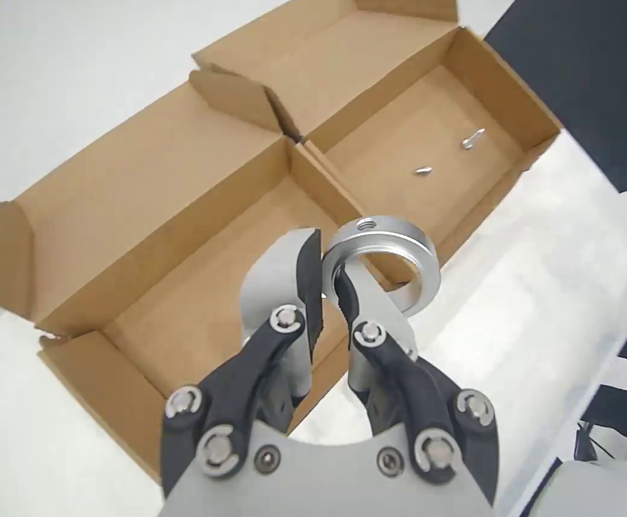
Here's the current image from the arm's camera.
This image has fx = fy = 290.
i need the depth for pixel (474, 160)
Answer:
0.425 m
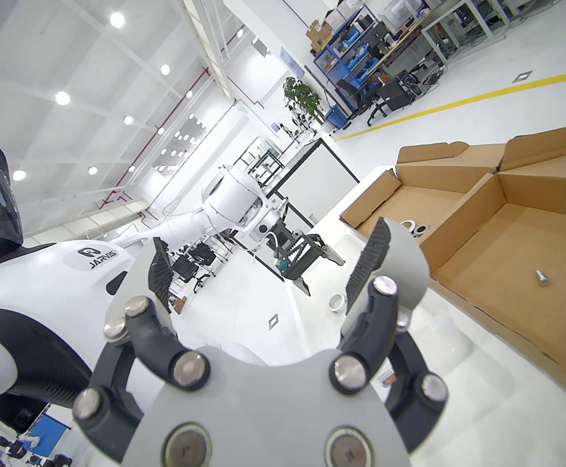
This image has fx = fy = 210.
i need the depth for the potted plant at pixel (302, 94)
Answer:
3.917 m
